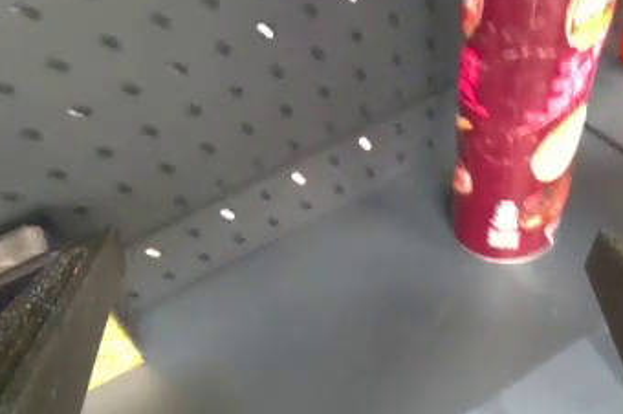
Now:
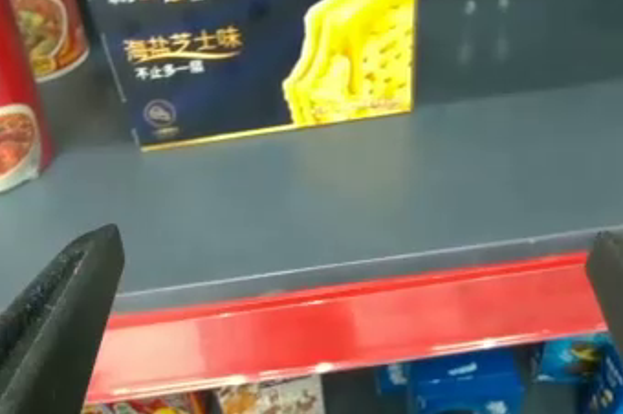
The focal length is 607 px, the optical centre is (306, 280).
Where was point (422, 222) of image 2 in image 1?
out of view
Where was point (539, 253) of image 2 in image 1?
out of view
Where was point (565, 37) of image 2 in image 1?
[371, 347]
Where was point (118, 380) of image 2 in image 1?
out of view
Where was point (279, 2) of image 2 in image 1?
out of view
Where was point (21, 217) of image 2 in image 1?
out of view
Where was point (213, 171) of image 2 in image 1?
out of view
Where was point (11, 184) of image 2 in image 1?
out of view
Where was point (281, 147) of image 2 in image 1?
out of view
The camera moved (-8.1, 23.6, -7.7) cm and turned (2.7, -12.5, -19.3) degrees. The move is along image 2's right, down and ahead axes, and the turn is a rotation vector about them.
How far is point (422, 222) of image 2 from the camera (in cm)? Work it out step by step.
Match in image 1: out of view, so can't triangulate
Depth ≈ 28.6 cm
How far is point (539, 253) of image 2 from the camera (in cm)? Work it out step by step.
Match in image 1: out of view, so can't triangulate
Depth ≈ 27.6 cm
